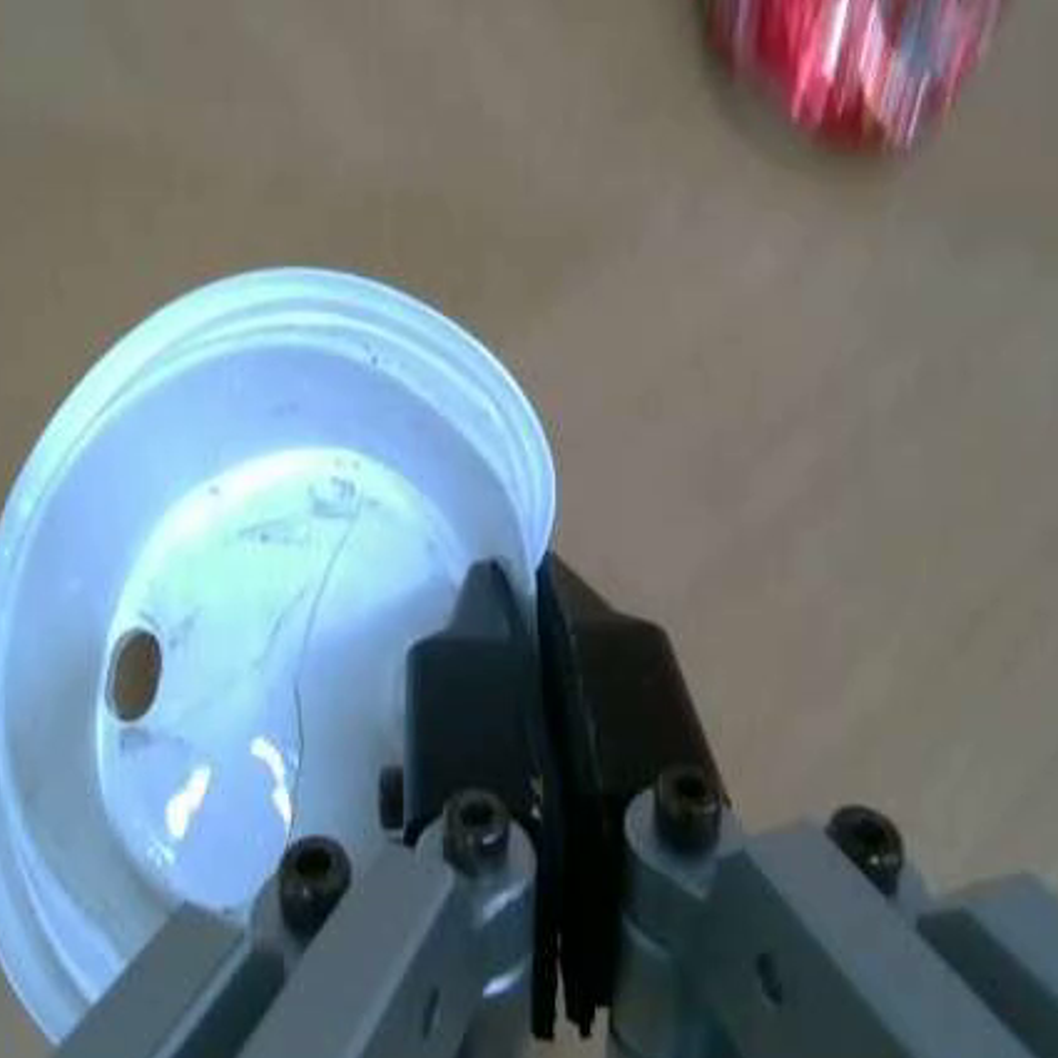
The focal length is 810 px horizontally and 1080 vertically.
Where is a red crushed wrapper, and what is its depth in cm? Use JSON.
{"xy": [852, 48], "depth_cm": 20.5}
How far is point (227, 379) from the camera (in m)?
0.147
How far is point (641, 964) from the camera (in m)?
0.094
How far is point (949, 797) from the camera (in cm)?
18.5
